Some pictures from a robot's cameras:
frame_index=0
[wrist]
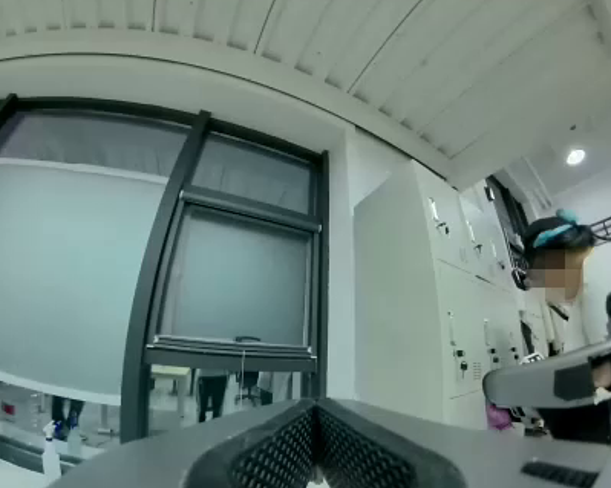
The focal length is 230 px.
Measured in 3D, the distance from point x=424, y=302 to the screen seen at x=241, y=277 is 92 cm.
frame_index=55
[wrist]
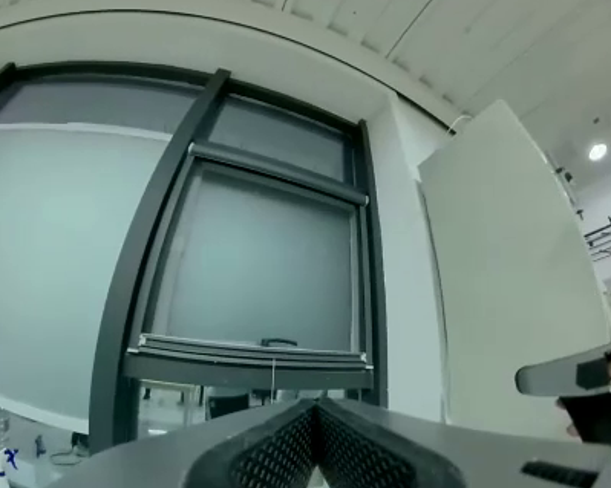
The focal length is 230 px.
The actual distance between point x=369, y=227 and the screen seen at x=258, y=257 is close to 54 cm.
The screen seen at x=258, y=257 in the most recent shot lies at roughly 89 cm from the camera.
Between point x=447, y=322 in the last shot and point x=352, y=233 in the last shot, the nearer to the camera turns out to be point x=447, y=322 in the last shot.
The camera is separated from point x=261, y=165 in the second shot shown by 96 cm.
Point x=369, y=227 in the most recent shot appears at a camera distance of 108 cm.
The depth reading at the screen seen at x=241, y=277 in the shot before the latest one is 122 cm.
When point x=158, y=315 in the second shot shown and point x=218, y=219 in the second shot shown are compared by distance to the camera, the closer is point x=158, y=315 in the second shot shown.
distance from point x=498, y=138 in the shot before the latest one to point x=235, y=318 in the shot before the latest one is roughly 263 cm
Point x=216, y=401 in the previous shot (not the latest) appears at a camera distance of 94 cm.
